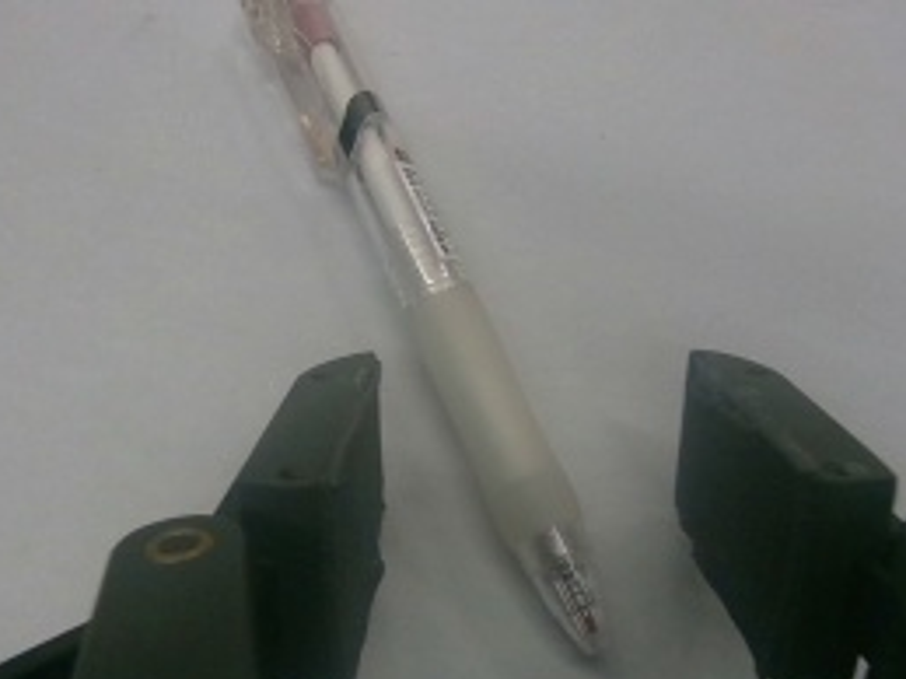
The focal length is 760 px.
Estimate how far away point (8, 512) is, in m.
0.108
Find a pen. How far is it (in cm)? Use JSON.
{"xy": [358, 148], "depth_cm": 13.1}
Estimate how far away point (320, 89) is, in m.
0.142
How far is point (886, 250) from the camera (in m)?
0.132
